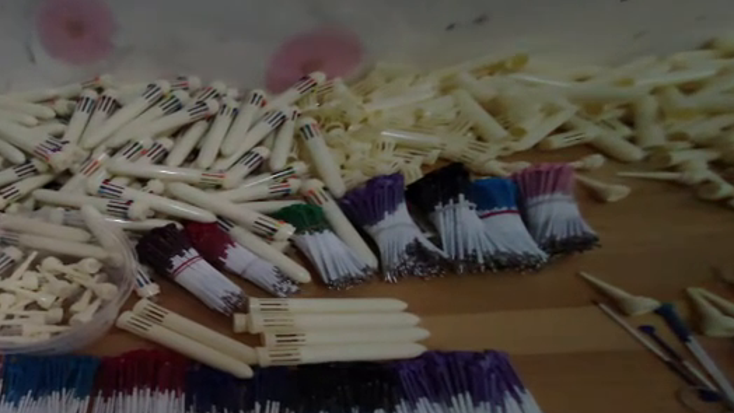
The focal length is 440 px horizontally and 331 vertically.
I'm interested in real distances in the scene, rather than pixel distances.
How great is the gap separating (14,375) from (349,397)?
24.6cm

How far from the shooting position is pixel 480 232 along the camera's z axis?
441mm

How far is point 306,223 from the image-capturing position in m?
0.419

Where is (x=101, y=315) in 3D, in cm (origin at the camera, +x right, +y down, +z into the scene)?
(-18.6, 10.4, 30.2)

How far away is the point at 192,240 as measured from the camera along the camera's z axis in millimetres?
376

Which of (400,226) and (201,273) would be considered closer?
(201,273)

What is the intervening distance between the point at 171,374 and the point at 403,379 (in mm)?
161

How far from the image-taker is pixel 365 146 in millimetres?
527

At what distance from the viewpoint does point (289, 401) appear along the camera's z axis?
0.990ft

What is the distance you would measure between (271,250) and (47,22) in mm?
358

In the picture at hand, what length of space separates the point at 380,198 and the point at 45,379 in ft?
1.106

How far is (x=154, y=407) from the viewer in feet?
0.863

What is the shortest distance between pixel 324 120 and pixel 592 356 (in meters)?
0.360

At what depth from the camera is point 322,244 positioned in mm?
405

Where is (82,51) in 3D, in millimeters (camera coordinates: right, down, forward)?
(-263, -219, 435)

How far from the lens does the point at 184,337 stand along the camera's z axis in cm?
30.9

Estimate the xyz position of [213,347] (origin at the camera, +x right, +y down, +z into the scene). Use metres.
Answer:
(-0.093, 0.131, 0.309)

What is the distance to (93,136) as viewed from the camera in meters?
0.410

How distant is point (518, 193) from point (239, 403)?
1.111 ft
